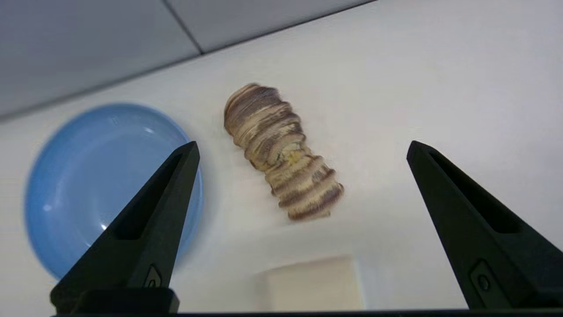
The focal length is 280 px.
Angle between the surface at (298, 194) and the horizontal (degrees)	21
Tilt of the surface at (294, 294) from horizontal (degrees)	1
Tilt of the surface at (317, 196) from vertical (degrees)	70
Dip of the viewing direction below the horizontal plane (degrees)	77
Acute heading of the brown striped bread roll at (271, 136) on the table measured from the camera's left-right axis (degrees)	54
